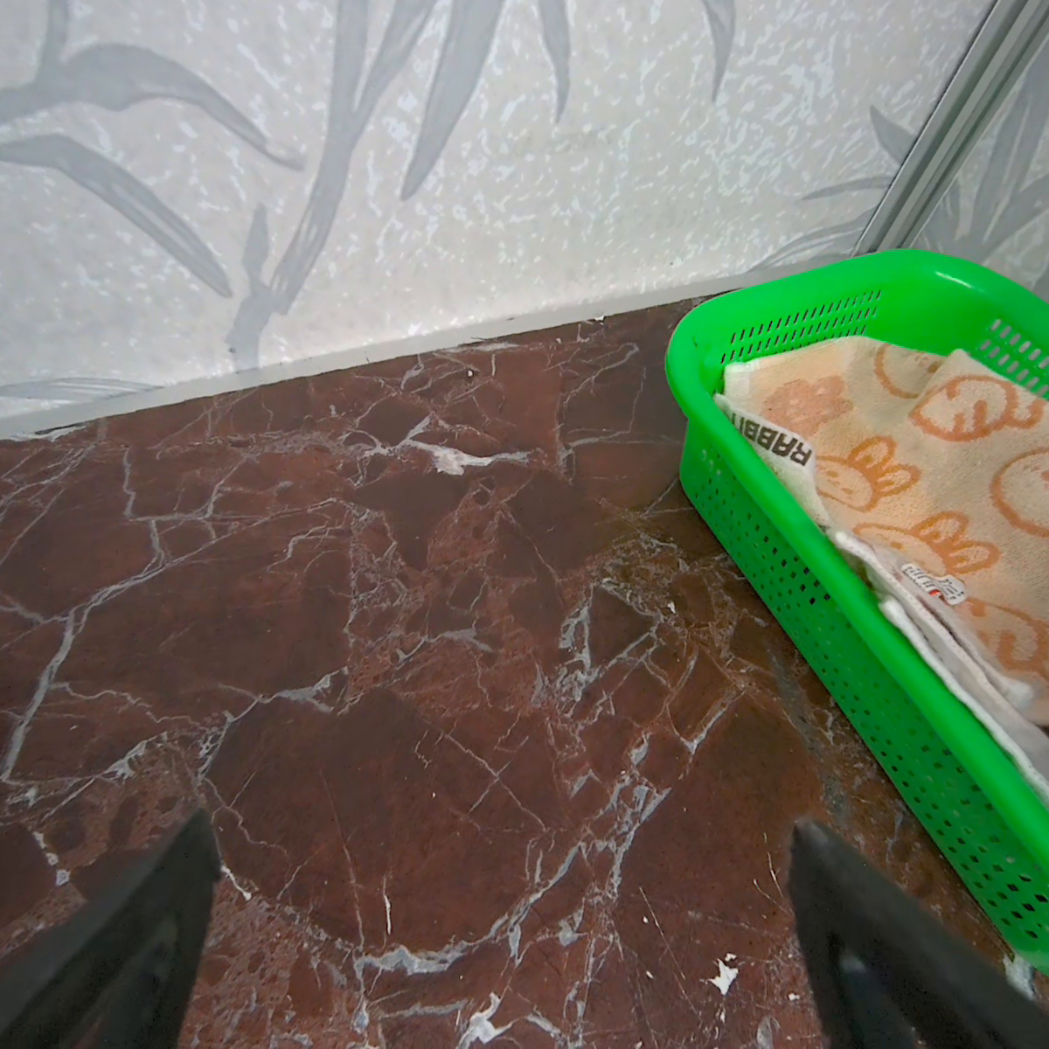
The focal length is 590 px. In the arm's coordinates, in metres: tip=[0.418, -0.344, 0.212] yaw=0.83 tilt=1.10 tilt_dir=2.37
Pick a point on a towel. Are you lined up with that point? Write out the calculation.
Towel: at (949, 468)
Spot straight below the gripper: (462, 943)
Offset right in the image ≈ 0.262 m
Offset up in the image ≈ 0.201 m
Image right, in the arm's axes = (cos(yaw), sin(yaw)) = (cos(0.83), sin(0.83)) = (0.675, 0.738)
Image up, in the arm's axes = (-sin(yaw), cos(yaw)) = (-0.738, 0.675)
Move = offset right × image right + offset up × image up = 0.262 × (0.675, 0.738) + 0.201 × (-0.738, 0.675) = (0.029, 0.329) m
Target = tip + move = (0.418, -0.344) + (0.029, 0.329) = (0.447, -0.015) m
Length of the move = √(0.029² + 0.329²) = 0.330 m
Lined up (within 0.02 m)? 0.330 ≥ 0.02, so no
